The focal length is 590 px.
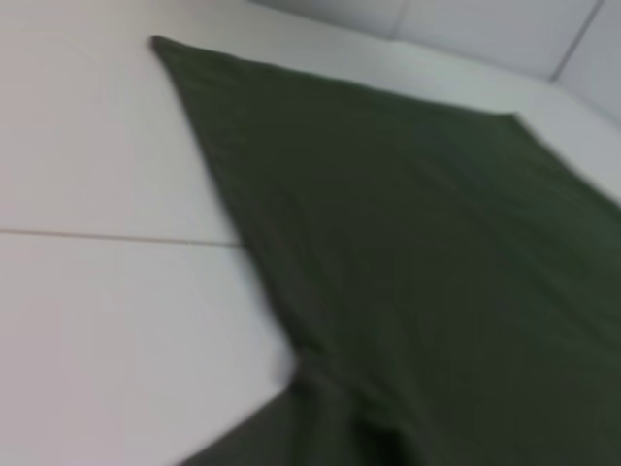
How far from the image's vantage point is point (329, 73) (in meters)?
0.732

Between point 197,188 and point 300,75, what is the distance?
0.980ft

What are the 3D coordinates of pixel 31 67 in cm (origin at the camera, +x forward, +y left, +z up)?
(46.2, 21.1, 13.1)

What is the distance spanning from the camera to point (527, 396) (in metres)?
0.355

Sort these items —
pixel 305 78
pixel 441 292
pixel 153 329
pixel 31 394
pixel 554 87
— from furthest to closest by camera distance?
pixel 554 87 → pixel 305 78 → pixel 441 292 → pixel 153 329 → pixel 31 394

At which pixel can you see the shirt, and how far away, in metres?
(416, 261), 0.437 metres

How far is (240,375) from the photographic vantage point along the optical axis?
0.295 m

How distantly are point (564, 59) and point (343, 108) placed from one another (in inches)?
25.85

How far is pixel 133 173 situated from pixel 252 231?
9.1cm

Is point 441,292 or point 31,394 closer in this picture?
point 31,394

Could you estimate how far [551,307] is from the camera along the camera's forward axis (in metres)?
0.455

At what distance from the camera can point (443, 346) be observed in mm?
367

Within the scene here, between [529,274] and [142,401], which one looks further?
[529,274]

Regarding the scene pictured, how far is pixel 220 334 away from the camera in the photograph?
1.022 ft

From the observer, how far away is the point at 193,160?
1.454 ft

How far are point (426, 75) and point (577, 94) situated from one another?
0.365 m

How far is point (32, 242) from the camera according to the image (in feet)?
1.033

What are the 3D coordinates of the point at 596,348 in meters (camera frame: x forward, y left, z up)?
(0.430, -0.211, -0.080)
